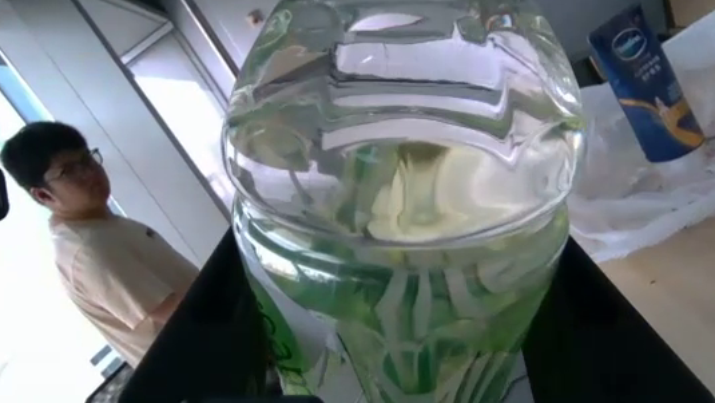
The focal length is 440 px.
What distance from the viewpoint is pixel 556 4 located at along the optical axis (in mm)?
953

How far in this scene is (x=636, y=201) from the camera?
0.454 meters

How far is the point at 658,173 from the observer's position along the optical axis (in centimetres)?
50.4

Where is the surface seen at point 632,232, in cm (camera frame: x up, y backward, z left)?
(-2.6, -37.1, -23.7)

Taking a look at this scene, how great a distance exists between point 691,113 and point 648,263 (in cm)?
19.8

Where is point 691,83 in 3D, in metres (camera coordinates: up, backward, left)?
(0.136, -0.497, -0.386)

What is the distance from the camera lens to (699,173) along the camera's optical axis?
0.465 m

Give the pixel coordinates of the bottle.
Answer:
(400, 166)

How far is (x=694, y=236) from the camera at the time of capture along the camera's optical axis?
39.6 cm

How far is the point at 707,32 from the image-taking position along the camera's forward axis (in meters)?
0.477

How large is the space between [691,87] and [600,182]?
0.142 meters

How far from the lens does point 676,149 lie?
47.4cm

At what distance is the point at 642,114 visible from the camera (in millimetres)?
474

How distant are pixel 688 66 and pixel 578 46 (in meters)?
0.479
